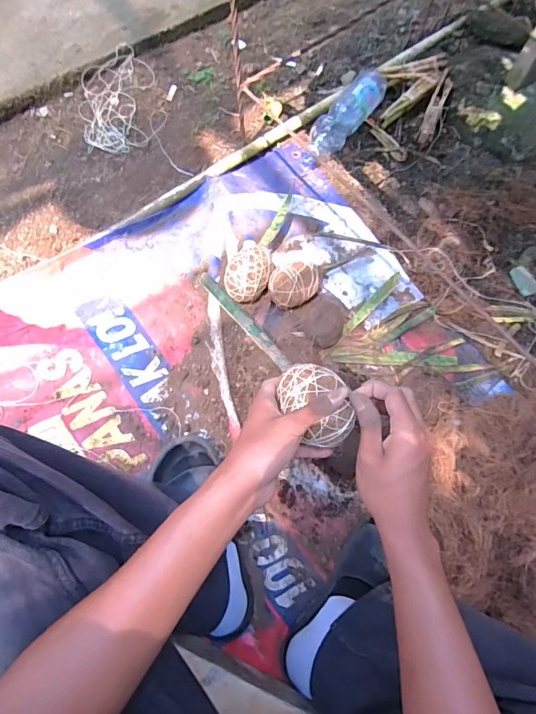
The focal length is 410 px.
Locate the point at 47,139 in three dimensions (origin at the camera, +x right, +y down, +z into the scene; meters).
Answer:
(-0.446, -0.440, 0.837)

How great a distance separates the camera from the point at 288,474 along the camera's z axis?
24.82 inches

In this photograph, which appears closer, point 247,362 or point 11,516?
point 11,516

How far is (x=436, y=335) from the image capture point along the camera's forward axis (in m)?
0.692

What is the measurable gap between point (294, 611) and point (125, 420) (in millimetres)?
367

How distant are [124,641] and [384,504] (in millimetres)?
210

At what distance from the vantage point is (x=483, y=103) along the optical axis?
2.725 ft

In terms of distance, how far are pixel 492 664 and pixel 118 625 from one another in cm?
37.1

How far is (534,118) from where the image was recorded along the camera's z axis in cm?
81.1

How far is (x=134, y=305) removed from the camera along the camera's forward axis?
0.708 m

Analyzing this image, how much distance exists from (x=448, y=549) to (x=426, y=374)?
0.248 meters

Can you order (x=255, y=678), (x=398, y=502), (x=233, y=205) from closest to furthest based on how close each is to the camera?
(x=398, y=502), (x=255, y=678), (x=233, y=205)

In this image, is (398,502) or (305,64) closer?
(398,502)

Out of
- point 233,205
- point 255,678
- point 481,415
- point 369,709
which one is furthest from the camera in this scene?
point 233,205

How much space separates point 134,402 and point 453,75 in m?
0.892

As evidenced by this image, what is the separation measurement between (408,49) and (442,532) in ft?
3.201

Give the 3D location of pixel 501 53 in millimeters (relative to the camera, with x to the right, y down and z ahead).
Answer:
(489, -638, 868)

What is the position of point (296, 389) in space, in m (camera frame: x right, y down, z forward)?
(0.026, 0.030, 0.388)

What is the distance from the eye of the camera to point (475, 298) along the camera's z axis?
28.31 inches

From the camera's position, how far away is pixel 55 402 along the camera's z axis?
659 mm

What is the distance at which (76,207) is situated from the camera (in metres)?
0.776

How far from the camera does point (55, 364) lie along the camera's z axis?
67.9 cm
